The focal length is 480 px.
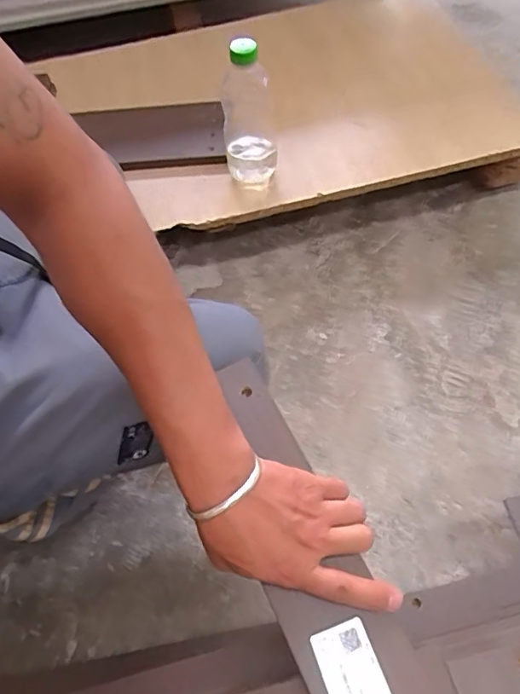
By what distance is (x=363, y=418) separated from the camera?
2.389 ft

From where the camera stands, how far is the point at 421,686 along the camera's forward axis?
347mm

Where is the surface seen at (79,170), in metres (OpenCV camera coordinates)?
(-0.118, -0.116, 0.315)

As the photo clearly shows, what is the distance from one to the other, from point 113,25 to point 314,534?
4.107 ft

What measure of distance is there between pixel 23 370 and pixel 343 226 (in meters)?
0.63

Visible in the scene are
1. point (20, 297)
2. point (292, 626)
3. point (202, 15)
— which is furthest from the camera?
point (202, 15)

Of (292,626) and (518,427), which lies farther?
(518,427)

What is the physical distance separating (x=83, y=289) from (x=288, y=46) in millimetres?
1032

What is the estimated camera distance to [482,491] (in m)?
0.67

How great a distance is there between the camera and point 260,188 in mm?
820

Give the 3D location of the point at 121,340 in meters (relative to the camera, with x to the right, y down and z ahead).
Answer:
(-0.097, -0.004, 0.337)

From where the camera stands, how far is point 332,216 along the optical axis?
2.981 ft

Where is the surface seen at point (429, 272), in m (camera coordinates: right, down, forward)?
(0.300, -0.132, 0.853)

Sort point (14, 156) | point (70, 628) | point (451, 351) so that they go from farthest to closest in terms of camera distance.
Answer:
point (451, 351)
point (70, 628)
point (14, 156)

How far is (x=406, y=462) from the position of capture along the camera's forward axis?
0.69 metres

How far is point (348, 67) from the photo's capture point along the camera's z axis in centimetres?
100.9

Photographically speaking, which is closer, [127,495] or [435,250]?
[127,495]

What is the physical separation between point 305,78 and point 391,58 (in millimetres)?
220

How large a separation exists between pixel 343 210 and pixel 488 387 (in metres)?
0.41

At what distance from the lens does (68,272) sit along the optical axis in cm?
33.4

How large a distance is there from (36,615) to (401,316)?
69.1 cm

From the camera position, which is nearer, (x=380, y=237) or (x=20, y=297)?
(x=20, y=297)

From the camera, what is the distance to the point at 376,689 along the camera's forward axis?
33.5 cm
